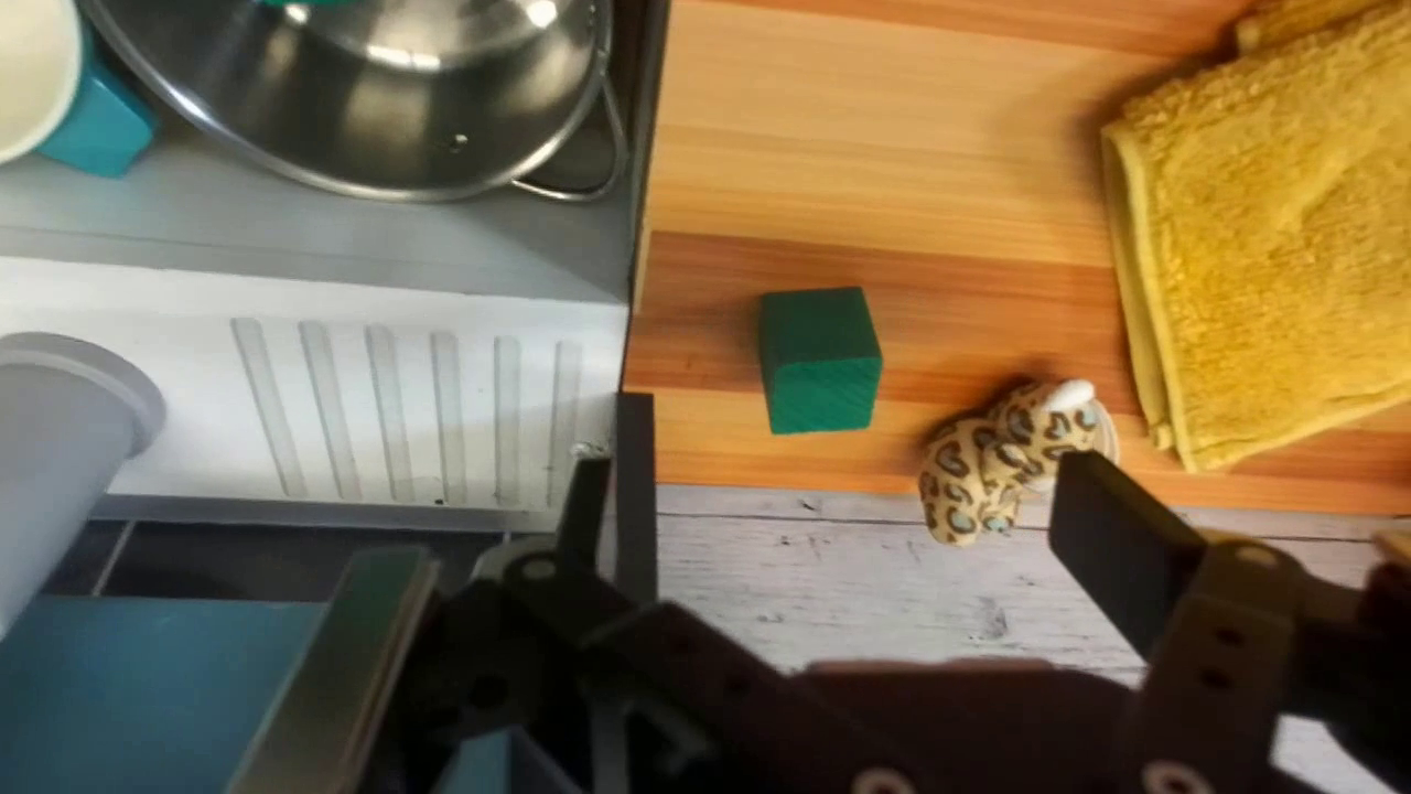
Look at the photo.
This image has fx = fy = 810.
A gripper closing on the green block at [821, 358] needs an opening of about 3 cm.
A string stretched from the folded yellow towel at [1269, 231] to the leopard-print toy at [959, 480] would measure 11 cm.
